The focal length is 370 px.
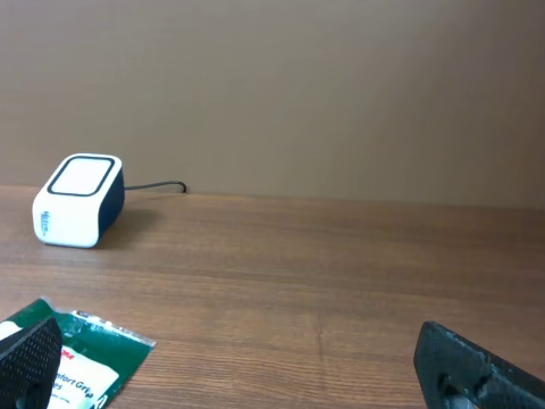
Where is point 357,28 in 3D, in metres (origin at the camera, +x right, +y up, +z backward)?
(0.119, 0.249, -0.533)

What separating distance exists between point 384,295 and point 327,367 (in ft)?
0.424

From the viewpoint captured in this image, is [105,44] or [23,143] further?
[23,143]

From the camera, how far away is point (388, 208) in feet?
2.057

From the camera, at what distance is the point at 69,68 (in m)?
0.535

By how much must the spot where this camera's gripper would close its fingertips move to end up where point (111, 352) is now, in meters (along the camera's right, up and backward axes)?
(-0.130, -0.094, -0.211)

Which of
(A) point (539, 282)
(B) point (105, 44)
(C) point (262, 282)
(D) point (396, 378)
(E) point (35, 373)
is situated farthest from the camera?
(B) point (105, 44)

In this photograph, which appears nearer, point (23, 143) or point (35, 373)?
point (35, 373)

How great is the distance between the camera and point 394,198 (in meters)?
0.653

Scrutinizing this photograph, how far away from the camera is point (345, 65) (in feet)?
1.817

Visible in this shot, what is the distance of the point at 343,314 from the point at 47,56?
551mm

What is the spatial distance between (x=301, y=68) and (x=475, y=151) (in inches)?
12.31

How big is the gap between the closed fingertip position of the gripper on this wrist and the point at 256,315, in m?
0.286

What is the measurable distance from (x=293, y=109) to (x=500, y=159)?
347 mm

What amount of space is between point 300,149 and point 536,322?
371mm

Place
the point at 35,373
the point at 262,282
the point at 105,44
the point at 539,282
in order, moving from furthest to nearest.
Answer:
1. the point at 105,44
2. the point at 539,282
3. the point at 262,282
4. the point at 35,373

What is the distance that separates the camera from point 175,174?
2.028 feet

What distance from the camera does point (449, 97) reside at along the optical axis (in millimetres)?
582

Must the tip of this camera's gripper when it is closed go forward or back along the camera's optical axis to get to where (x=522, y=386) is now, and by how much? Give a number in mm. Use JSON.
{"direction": "back", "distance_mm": 28}

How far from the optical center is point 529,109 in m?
0.595

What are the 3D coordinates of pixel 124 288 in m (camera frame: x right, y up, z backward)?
(-0.162, -0.092, -0.390)

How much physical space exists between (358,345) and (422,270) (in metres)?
0.168

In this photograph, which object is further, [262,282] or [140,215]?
[140,215]

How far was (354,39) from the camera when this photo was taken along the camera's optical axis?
0.539m

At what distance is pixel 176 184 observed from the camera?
62.7 centimetres

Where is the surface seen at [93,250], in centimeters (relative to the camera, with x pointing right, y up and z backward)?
(-22.8, -5.9, -44.9)

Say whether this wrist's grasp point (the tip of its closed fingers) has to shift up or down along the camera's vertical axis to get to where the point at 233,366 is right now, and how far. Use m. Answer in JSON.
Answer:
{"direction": "down", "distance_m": 0.103}
